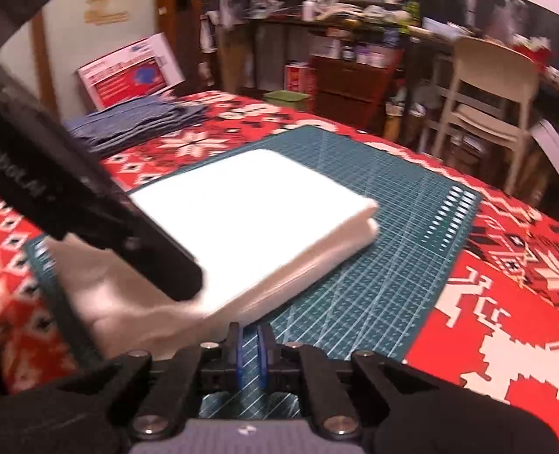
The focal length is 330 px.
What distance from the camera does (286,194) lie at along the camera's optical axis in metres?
0.240

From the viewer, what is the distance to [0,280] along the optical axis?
0.655 ft

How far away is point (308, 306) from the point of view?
0.209 meters

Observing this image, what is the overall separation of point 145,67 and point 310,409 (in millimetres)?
1824

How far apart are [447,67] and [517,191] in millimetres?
782

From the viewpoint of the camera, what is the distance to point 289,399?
15.3 centimetres

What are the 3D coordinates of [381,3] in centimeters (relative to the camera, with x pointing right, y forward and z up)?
(63.9, 152.1, 133.0)

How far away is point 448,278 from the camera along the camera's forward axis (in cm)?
24.1

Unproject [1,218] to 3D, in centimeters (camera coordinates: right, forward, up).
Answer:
(-31.6, 27.2, 1.7)

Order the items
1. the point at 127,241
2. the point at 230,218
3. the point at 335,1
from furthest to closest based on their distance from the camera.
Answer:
the point at 335,1
the point at 230,218
the point at 127,241

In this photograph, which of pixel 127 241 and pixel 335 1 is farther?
pixel 335 1

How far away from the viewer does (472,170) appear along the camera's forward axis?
1.459 metres

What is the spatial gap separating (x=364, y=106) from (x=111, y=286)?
5.935 ft

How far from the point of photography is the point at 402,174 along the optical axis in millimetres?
398

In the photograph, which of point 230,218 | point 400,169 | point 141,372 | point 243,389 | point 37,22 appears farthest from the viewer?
point 37,22

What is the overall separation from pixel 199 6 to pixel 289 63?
2.768ft

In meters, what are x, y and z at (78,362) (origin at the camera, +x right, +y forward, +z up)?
(-0.120, 0.156, -0.081)

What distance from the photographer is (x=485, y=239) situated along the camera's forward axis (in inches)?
11.68

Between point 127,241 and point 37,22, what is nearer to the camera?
point 127,241

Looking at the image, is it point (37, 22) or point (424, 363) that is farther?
point (37, 22)

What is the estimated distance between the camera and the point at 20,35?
37.22 inches

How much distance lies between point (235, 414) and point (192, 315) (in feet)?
0.185

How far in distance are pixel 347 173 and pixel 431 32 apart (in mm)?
1323
